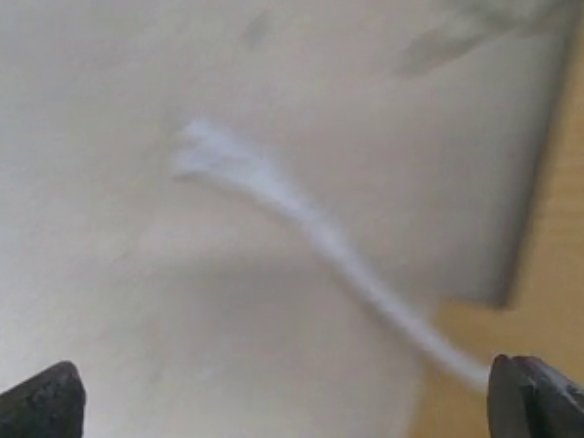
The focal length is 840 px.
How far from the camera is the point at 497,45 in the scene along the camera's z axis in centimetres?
30.3

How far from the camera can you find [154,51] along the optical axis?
10.50 inches

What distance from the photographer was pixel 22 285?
10.04 inches

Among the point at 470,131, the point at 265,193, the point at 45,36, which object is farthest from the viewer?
the point at 470,131

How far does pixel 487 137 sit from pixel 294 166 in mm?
75

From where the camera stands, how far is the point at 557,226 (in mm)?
239

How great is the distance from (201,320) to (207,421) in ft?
0.108

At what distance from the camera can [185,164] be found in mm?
269

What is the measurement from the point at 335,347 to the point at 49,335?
0.304ft

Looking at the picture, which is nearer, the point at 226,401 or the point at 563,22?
the point at 226,401

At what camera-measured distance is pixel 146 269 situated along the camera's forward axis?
266 millimetres

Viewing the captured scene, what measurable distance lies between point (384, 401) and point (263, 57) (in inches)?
4.91

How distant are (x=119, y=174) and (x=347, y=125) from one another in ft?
0.255

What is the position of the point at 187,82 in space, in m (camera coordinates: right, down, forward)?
(-0.033, -0.043, 0.270)

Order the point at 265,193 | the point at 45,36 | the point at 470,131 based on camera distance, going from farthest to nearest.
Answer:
1. the point at 470,131
2. the point at 265,193
3. the point at 45,36

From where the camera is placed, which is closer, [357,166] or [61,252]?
[61,252]

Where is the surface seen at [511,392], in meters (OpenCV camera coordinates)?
(0.035, 0.028, 0.131)

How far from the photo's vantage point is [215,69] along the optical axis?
272 millimetres

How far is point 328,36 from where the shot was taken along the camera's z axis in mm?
284

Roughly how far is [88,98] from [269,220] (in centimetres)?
6.9

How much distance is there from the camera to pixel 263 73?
0.910ft

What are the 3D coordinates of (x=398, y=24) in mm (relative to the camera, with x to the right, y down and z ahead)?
(37, -68, 291)

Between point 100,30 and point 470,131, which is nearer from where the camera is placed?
point 100,30
